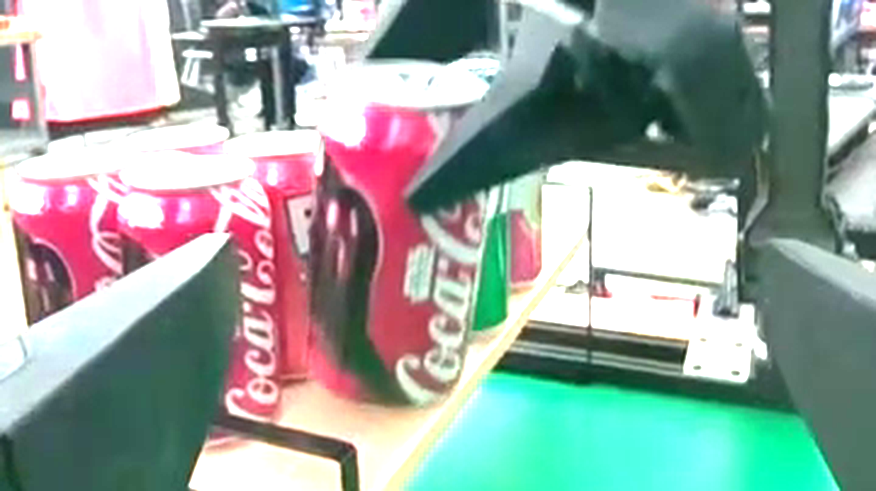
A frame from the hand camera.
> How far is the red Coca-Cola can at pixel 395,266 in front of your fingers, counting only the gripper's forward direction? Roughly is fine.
0.14m
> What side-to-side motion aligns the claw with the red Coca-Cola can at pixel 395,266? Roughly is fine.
left 0.02m
